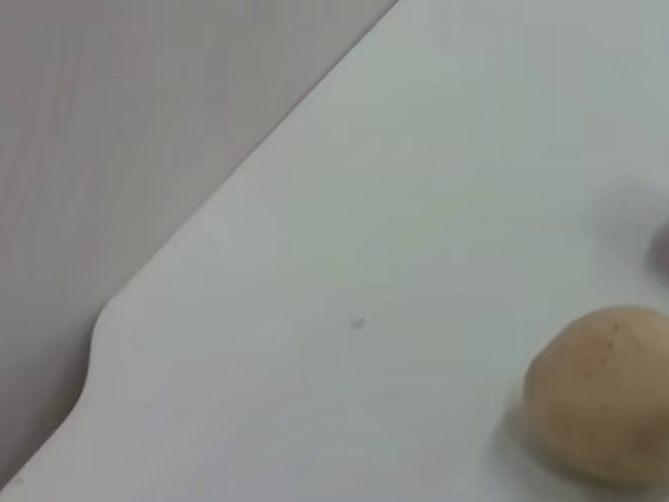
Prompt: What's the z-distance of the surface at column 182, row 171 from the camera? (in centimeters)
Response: It's 49.0cm away.

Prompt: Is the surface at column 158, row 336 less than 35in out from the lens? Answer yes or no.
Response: Yes

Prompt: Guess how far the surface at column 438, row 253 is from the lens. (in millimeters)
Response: About 478mm.

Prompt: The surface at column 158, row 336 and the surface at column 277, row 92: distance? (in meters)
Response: Estimated: 0.156m.

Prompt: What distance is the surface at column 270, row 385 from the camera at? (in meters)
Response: Looks like 0.425m.

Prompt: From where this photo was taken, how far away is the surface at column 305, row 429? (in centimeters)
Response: Depth: 40.8cm.

